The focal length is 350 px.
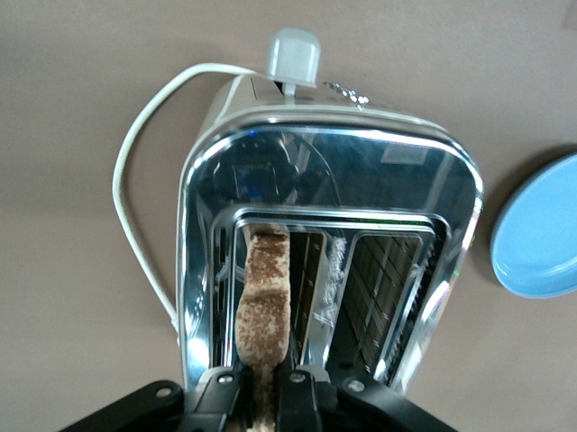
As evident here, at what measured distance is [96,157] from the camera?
0.310 meters

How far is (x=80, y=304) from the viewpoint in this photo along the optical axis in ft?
1.249

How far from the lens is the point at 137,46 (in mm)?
274

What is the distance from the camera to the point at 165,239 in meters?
0.358

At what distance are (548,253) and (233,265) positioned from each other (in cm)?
44.4

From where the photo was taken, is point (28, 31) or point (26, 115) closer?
point (28, 31)

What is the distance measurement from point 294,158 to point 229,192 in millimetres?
32

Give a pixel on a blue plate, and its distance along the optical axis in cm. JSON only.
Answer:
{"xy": [542, 244], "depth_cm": 42.9}

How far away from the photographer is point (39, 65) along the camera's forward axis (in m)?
0.271

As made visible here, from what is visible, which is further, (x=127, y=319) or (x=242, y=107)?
(x=127, y=319)

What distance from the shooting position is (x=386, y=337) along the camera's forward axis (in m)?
0.219

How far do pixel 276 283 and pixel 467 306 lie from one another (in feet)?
1.353

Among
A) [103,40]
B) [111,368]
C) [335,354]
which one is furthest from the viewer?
[111,368]

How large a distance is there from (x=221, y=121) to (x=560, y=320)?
0.595m

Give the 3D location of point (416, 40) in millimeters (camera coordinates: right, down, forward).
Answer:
(109, -157, 303)

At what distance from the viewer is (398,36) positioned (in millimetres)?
300

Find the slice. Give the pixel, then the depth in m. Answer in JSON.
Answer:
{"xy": [264, 301], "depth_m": 0.144}

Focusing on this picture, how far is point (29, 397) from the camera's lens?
43.4 cm

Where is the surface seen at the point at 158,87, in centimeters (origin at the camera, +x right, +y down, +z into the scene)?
(-11.1, -11.1, 29.0)
